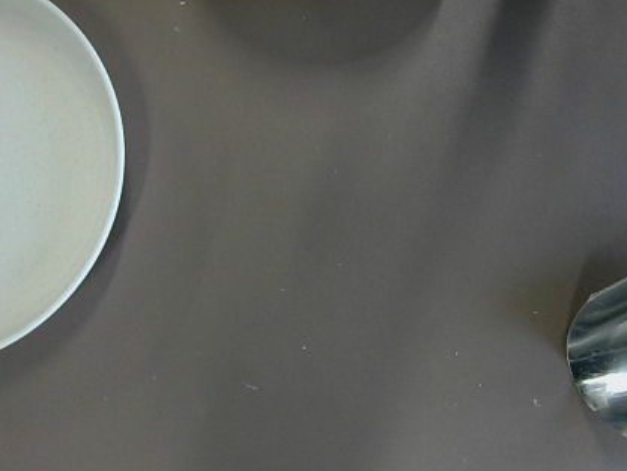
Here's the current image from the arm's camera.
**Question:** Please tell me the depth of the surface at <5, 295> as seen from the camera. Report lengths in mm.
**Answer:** 361mm

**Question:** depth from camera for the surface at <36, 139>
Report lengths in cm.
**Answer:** 37.1cm

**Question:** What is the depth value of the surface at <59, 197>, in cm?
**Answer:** 36.6cm

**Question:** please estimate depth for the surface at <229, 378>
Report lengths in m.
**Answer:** 0.348m

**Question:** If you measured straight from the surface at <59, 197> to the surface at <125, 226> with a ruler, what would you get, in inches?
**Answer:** 1.5in

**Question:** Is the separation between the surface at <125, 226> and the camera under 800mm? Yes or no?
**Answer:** yes

